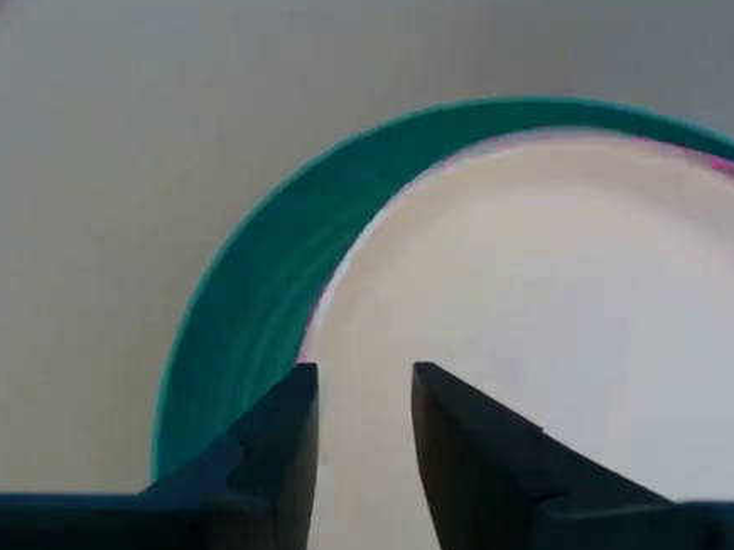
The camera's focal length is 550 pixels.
Question: please estimate depth for the teal plate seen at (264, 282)
(A) 20.1 cm
(B) 11.5 cm
(C) 35.2 cm
(D) 61.8 cm
Answer: (A)

Question: Do I correct left or right to get aligned with the teal plate?
(A) right
(B) left
Answer: (B)

